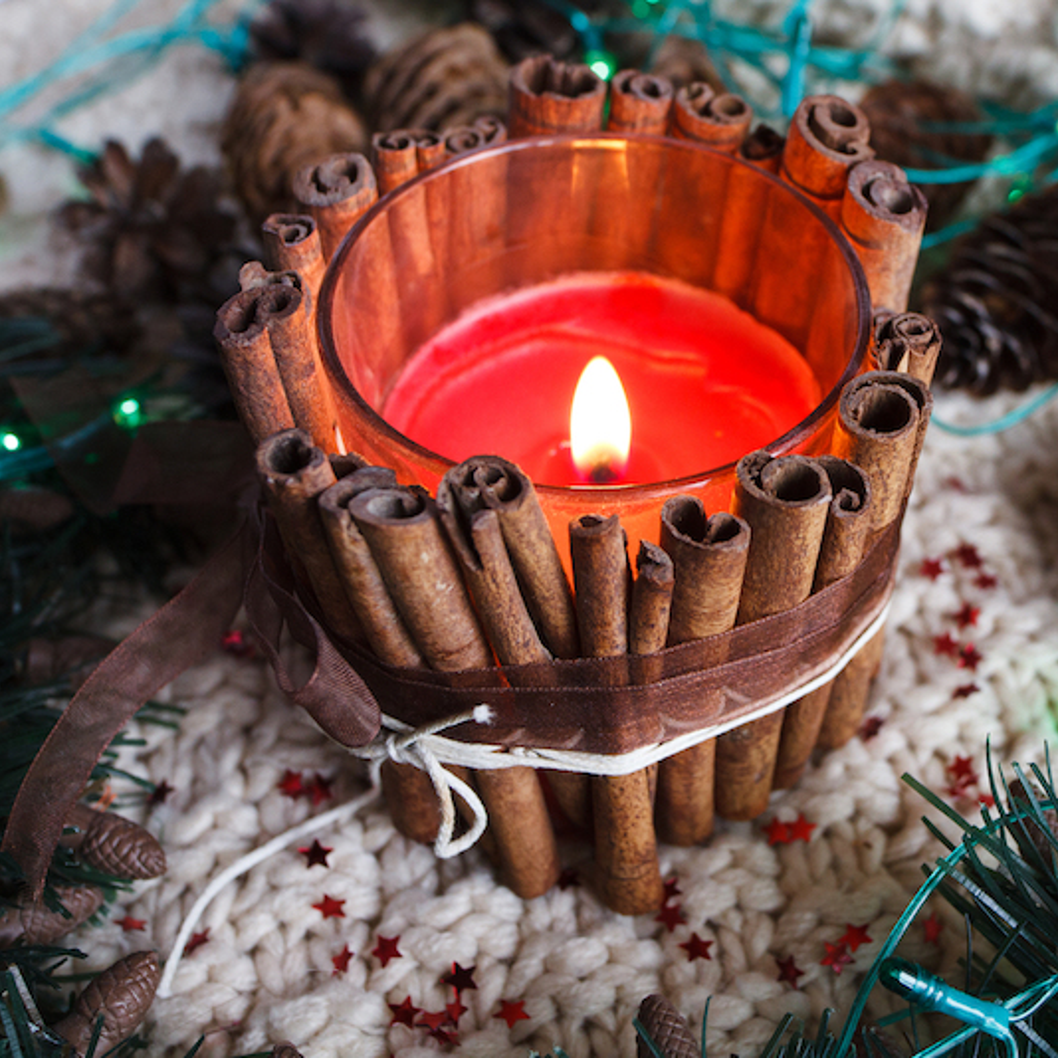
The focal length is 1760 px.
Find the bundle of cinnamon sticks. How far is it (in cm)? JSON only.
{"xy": [496, 516], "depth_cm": 22.1}
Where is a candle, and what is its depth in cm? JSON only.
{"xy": [652, 361], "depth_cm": 28.6}
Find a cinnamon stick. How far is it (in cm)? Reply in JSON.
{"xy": [615, 793], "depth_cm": 25.7}
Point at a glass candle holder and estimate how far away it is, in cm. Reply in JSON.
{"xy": [569, 238], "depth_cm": 28.2}
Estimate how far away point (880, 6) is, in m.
0.367
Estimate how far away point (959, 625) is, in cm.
30.6
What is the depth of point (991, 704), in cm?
29.4
